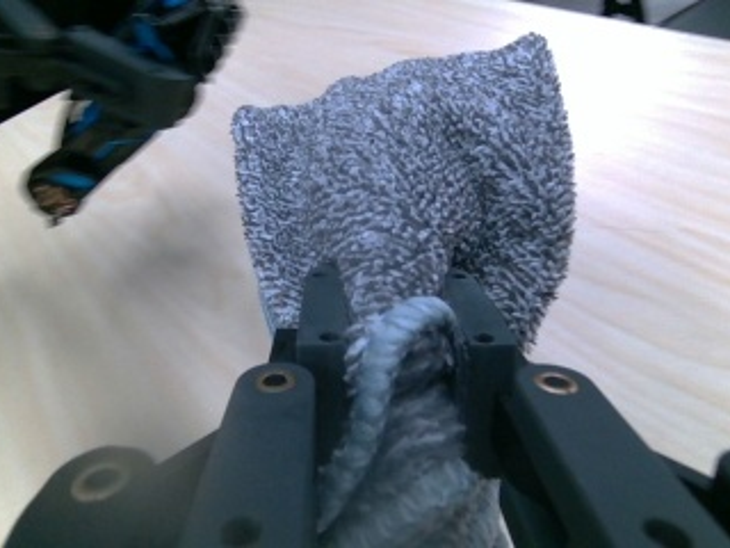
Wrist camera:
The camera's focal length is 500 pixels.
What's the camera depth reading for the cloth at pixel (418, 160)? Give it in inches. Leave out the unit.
4.4

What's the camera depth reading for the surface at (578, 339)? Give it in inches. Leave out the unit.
8.5

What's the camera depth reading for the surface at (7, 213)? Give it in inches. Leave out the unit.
14.0

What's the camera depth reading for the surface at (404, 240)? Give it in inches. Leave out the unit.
3.8

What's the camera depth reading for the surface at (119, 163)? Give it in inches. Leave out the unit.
8.2

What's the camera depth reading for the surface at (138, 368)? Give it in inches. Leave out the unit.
9.6

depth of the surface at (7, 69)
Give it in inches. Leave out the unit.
5.9

